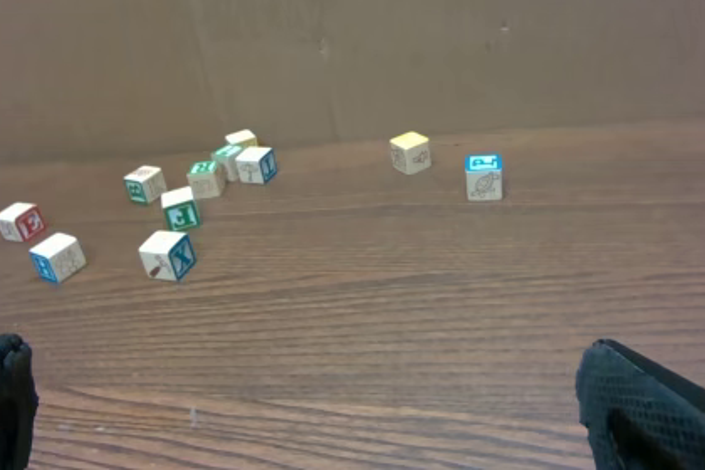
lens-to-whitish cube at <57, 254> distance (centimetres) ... 47.5
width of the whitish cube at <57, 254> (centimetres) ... 4.4
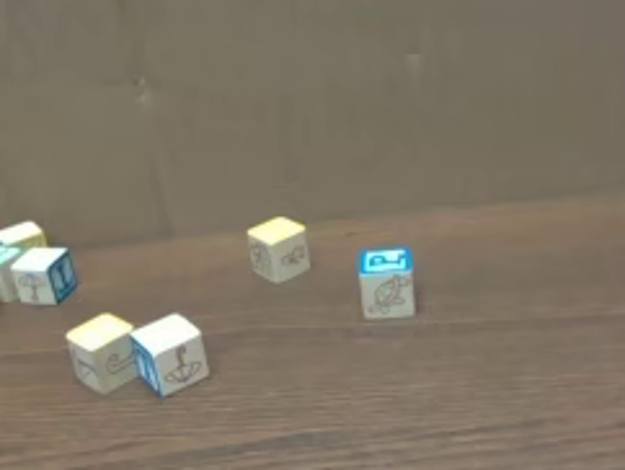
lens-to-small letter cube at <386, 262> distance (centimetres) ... 48.3
